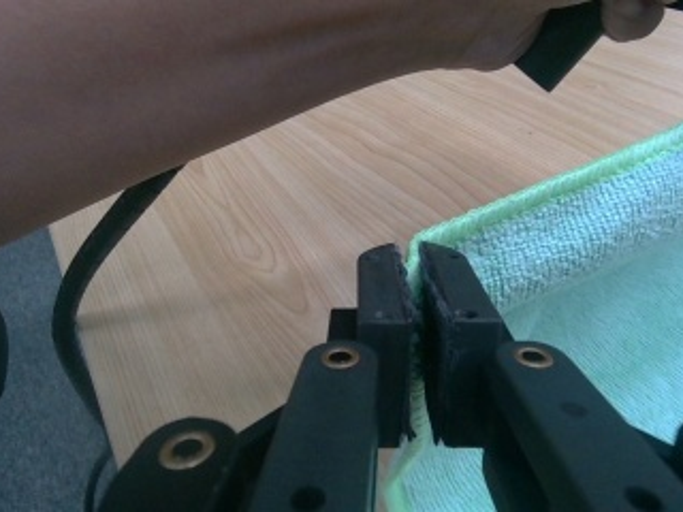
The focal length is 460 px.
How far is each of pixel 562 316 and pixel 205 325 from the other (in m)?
0.171

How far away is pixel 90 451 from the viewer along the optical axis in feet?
2.902

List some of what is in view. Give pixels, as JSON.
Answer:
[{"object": "towel", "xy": [664, 246]}, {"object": "forearm", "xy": [184, 97]}]

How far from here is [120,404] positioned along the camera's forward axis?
211mm

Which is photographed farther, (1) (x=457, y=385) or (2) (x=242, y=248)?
(2) (x=242, y=248)

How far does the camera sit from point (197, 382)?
0.214m

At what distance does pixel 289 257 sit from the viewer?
0.265 meters

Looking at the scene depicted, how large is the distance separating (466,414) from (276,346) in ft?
0.507

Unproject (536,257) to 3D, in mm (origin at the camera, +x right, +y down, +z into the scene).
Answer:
(55, 0, 126)

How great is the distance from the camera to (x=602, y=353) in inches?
7.67

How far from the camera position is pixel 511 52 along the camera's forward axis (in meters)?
0.148

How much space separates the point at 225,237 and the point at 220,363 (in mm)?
89

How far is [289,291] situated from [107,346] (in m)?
0.093

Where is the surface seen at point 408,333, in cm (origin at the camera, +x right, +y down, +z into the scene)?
(1.1, 1.3, 7.8)

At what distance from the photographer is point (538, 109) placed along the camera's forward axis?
346 mm

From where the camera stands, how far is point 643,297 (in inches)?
8.23

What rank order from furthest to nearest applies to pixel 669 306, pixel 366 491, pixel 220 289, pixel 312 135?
1. pixel 312 135
2. pixel 220 289
3. pixel 669 306
4. pixel 366 491
